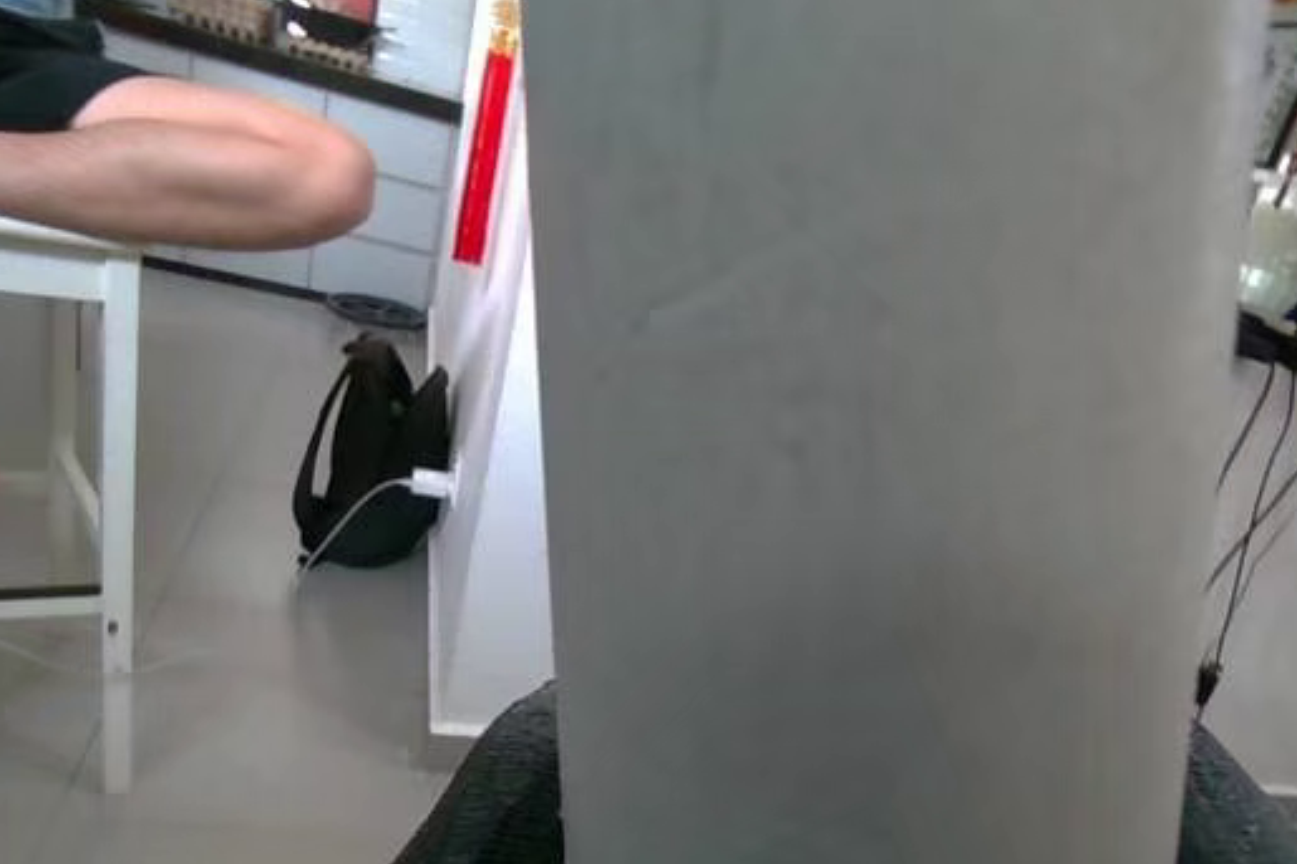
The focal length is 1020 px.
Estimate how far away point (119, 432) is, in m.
1.02
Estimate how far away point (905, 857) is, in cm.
5.4
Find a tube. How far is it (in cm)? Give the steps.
Location: (860, 593)
Edges: (552, 591), (1197, 591)
Size in the image = 1197 - 552 = 645 px
True size ≈ 3.6 cm
Depth = focal length * true size / size in the image = 1020 * 3.6 / 645 = 5.7 cm
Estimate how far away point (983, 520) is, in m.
0.05
